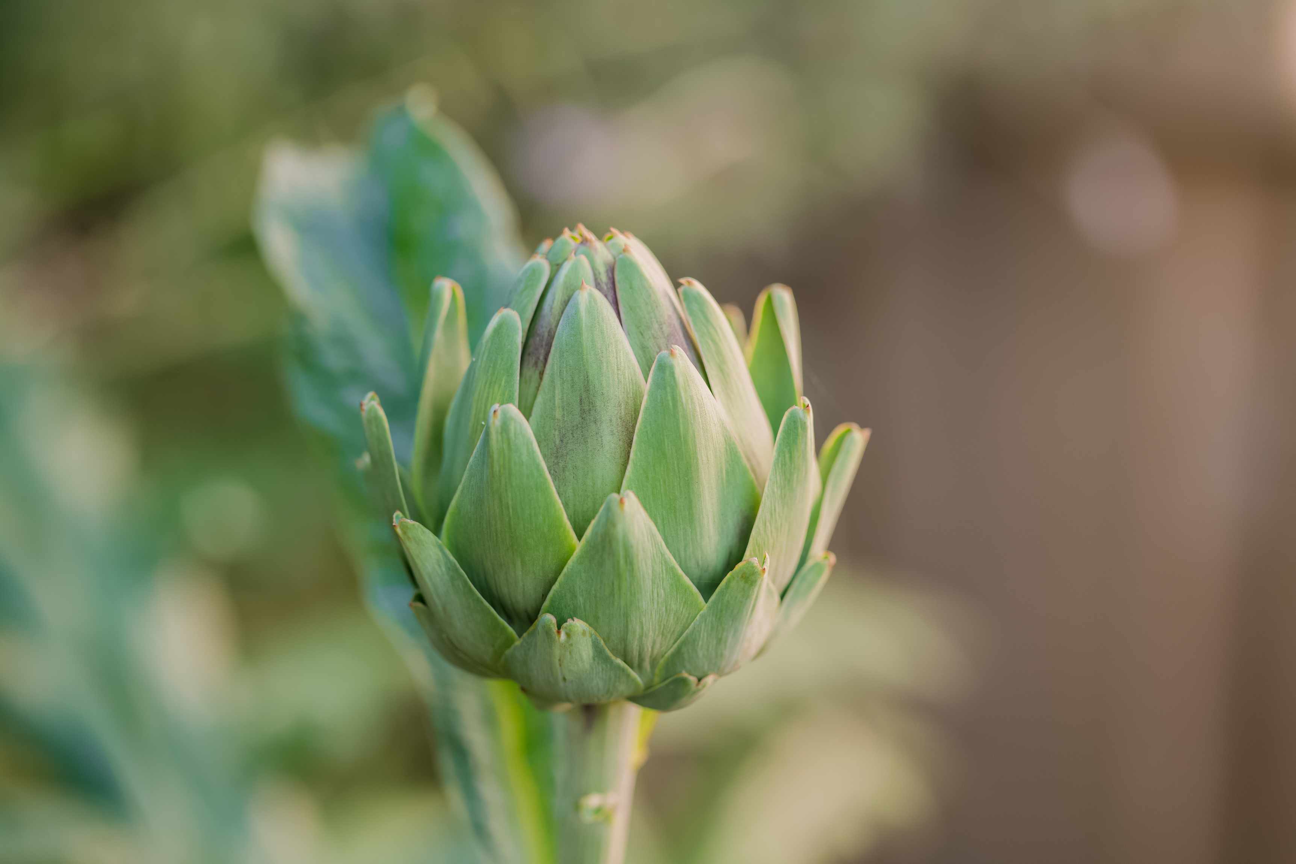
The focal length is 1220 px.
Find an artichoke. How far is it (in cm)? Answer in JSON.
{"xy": [610, 478], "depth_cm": 20.4}
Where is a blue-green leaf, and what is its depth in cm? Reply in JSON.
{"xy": [336, 292], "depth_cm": 27.5}
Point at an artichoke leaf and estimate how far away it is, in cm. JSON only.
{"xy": [691, 474], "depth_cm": 20.4}
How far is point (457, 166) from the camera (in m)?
0.280
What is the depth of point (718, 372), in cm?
21.6
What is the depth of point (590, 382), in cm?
20.4
